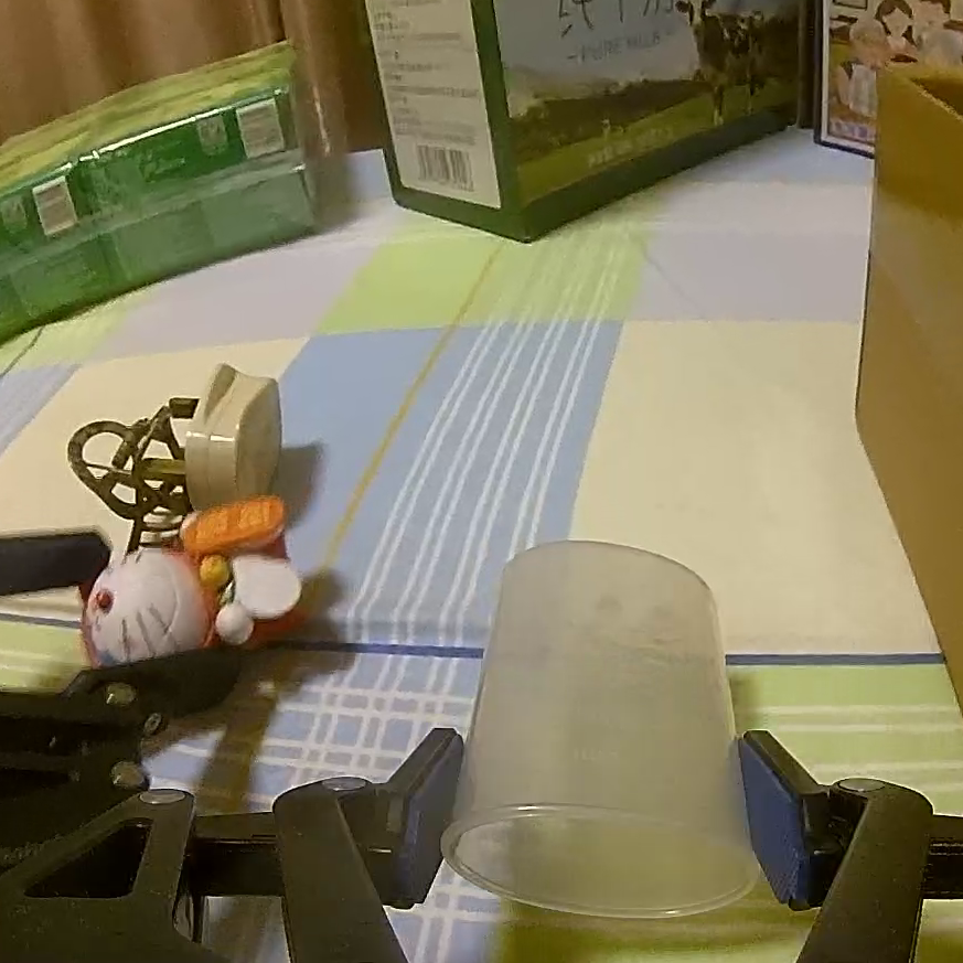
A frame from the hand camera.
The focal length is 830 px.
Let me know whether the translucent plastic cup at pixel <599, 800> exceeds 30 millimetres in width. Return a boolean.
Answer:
True
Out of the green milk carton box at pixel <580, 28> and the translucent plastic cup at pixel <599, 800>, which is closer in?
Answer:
The translucent plastic cup
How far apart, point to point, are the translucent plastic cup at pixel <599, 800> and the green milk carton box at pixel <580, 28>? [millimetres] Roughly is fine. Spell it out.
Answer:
Three hundred eighty-six millimetres
